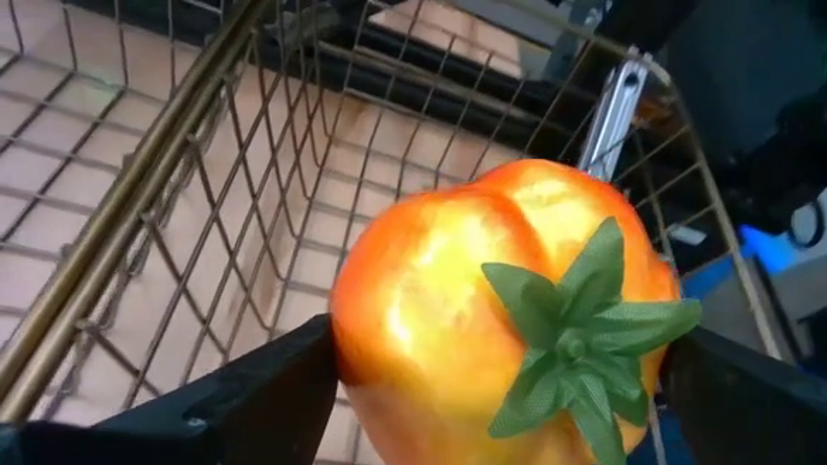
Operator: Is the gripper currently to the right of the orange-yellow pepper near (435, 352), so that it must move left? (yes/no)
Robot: yes
